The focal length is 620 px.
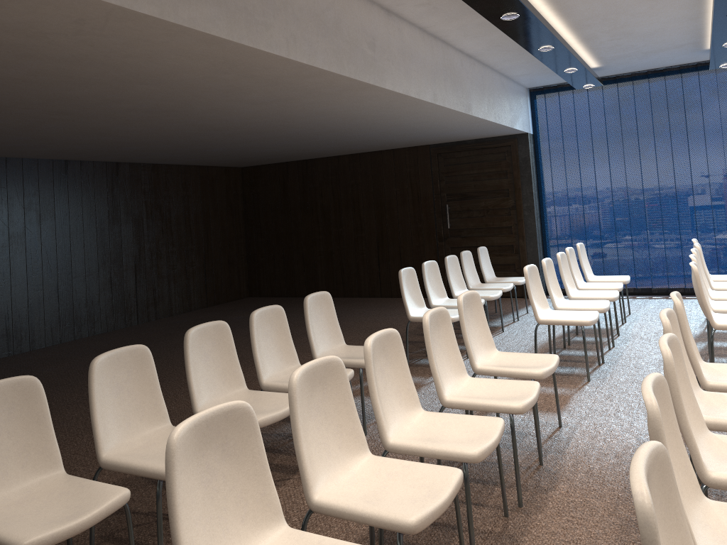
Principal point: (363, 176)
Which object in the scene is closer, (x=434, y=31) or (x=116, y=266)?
(x=434, y=31)

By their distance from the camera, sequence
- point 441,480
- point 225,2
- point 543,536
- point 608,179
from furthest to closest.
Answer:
point 608,179 > point 225,2 > point 543,536 > point 441,480

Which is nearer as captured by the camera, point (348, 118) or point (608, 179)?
point (348, 118)

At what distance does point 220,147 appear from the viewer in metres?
8.37

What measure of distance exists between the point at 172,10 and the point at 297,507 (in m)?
2.57

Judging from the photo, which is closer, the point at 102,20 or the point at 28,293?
the point at 102,20

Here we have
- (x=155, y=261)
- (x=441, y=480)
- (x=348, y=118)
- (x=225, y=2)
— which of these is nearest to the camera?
(x=441, y=480)

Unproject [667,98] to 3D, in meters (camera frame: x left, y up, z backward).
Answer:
(-4.20, 1.08, -8.59)

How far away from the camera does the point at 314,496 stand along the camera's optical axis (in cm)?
221

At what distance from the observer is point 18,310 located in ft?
25.6

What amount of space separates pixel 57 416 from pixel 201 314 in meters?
4.93

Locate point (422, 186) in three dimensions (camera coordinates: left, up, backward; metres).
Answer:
(-0.95, -0.17, -10.07)

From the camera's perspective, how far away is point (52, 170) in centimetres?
839

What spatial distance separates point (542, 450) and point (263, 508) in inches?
83.8

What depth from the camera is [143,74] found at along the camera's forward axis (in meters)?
4.04

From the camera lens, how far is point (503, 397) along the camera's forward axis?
10.7ft

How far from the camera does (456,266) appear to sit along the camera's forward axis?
7.16 metres

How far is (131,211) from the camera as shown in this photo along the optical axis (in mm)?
9490

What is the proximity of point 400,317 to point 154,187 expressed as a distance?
14.7 feet

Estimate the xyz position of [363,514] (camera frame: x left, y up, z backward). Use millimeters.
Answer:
(-1, -1136, -2088)

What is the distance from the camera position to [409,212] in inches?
401

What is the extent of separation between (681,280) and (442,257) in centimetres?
339

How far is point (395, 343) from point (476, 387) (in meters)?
0.71
